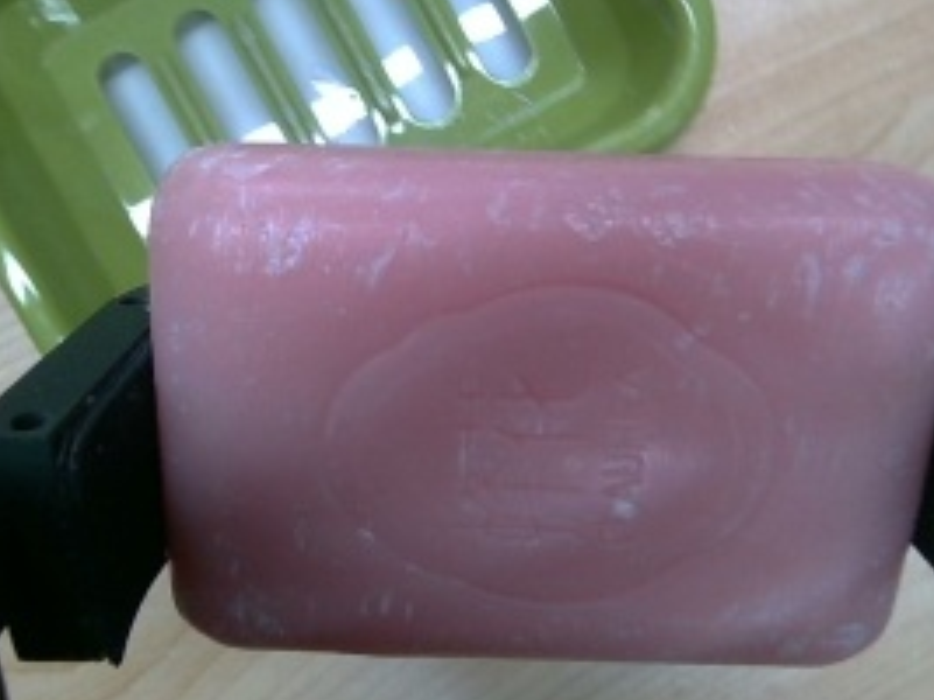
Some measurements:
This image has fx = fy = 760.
The breadth of the pink soap bar seen at x=550, y=379 is about two inches.
From one end to the other, the pink soap bar seen at x=550, y=379 is roughly three inches.
